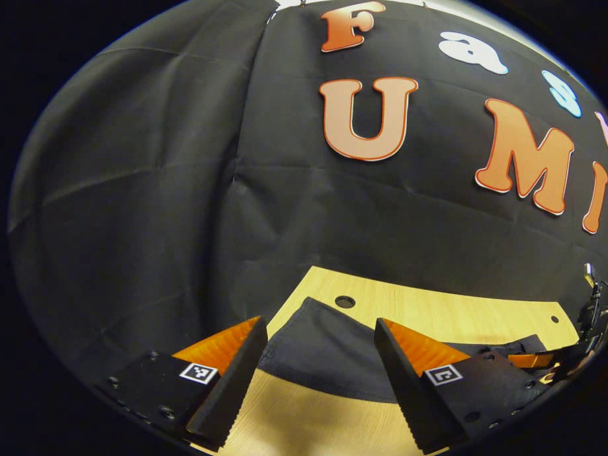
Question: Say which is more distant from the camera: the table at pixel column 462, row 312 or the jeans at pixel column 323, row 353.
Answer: The table sits farther back.

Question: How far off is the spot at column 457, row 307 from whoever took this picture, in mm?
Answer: The spot at column 457, row 307 sits about 458 millimeters away.

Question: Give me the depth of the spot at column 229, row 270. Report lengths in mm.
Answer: Roughly 733 millimeters from the viewpoint.

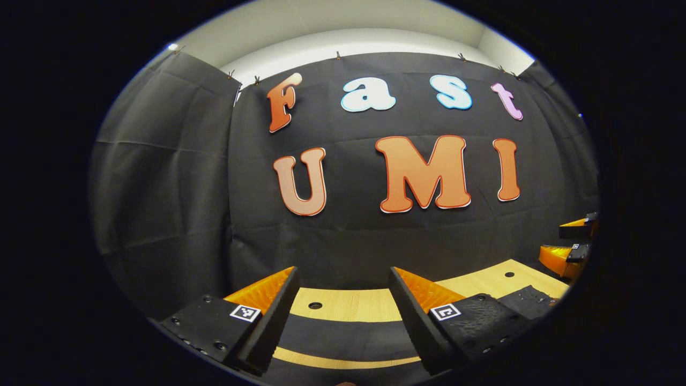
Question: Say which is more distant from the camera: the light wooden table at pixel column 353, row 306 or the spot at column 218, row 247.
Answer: The spot at column 218, row 247 sits farther back.

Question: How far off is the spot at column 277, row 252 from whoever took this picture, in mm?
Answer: The spot at column 277, row 252 sits about 745 millimeters away.

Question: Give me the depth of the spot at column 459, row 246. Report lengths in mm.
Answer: Roughly 537 millimeters from the viewpoint.

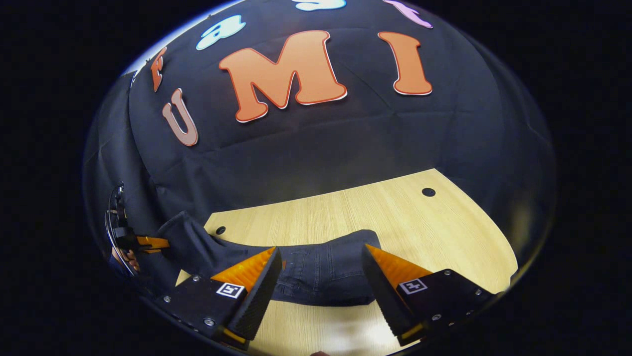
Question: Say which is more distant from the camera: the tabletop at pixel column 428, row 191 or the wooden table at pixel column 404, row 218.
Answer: The tabletop sits farther back.

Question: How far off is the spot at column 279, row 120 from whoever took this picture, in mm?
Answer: The spot at column 279, row 120 sits about 454 millimeters away.

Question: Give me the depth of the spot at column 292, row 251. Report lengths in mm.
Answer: Roughly 358 millimeters from the viewpoint.

